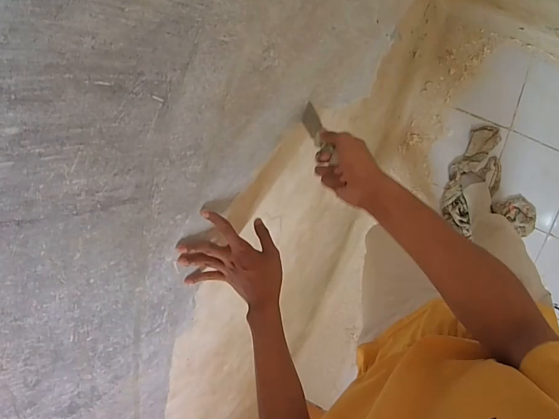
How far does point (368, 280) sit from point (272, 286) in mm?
344

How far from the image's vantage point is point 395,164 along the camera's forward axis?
4.571 feet

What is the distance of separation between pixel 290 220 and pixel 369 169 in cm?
35.3

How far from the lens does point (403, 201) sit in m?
0.435

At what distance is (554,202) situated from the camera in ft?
3.741

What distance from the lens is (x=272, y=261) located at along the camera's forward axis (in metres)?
0.552

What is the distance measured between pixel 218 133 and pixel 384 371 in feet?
1.214

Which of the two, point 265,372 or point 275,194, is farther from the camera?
point 275,194

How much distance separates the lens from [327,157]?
0.525 m

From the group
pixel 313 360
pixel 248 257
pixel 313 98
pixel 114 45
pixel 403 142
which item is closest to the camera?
pixel 114 45

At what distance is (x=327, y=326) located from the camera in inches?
67.96

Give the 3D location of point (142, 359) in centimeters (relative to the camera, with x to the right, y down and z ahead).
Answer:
(-21.5, 23.7, 53.2)

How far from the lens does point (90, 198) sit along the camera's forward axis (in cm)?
32.6

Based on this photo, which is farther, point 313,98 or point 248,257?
point 313,98

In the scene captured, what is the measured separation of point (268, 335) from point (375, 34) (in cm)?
63.9

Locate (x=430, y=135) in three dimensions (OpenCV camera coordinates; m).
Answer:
(0.575, -0.279, 1.343)

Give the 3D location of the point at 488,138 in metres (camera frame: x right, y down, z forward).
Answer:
(0.764, -0.256, 1.214)

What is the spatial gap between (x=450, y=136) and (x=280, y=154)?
946 millimetres

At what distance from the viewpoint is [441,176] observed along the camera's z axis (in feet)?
4.375

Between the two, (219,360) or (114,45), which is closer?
(114,45)

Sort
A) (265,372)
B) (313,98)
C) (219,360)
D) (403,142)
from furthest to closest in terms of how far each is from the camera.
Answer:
(403,142) > (219,360) > (313,98) > (265,372)

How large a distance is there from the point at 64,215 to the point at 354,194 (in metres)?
0.343

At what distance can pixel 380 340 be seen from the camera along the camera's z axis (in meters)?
0.587
